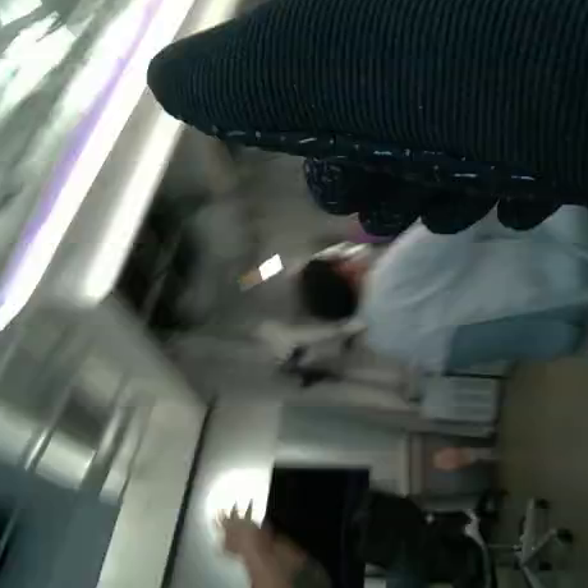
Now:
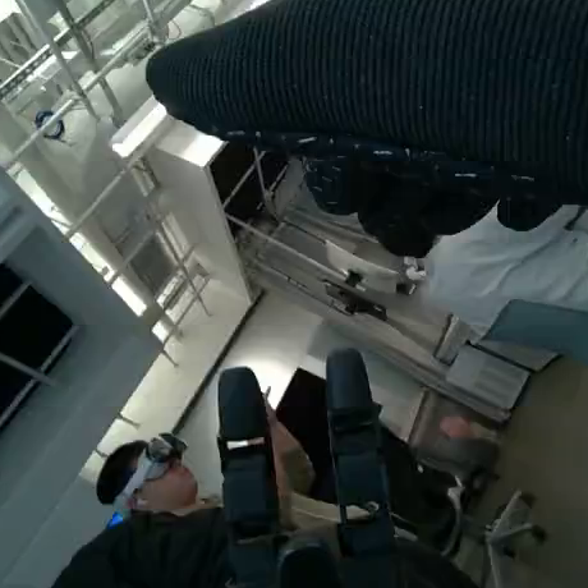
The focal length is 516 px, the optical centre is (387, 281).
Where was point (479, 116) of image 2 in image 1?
on the gripper
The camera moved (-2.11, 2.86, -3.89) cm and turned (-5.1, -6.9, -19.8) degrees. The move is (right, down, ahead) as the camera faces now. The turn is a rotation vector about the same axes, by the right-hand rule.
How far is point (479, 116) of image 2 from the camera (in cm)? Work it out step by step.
Same point in image 1: it moves with the camera, so can't triangulate
Estimated depth: about 7.8 cm
